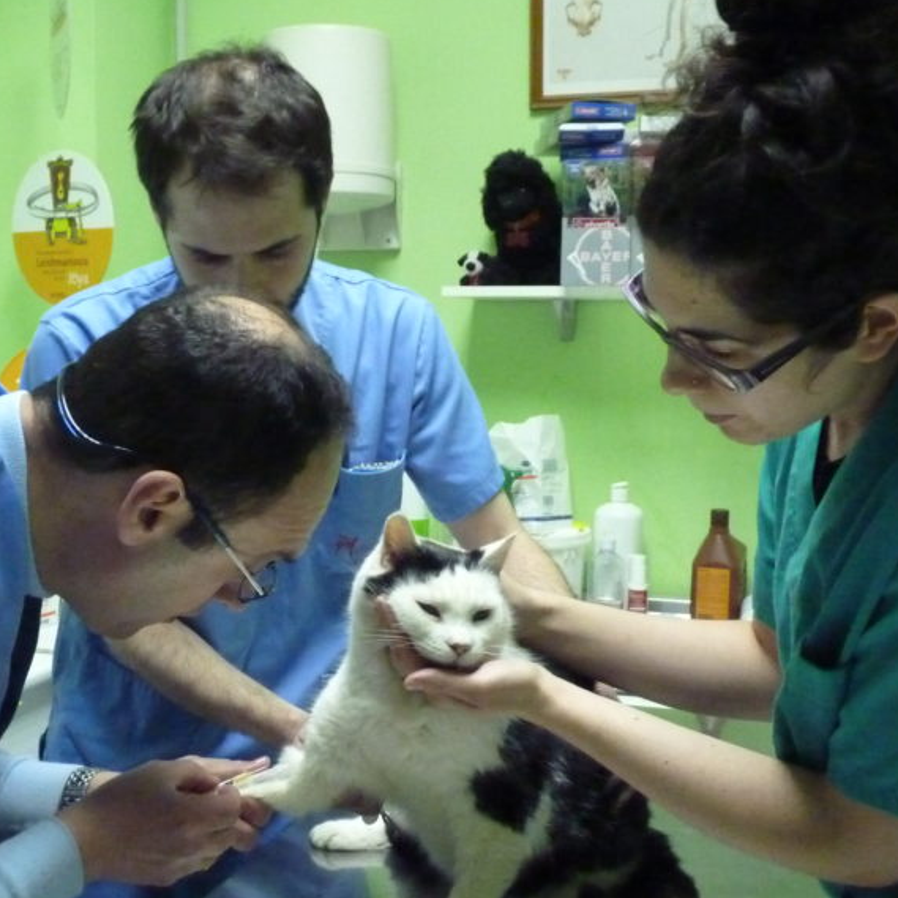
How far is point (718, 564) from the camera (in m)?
2.117
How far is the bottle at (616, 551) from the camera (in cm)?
222.0
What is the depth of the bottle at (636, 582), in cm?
215.0
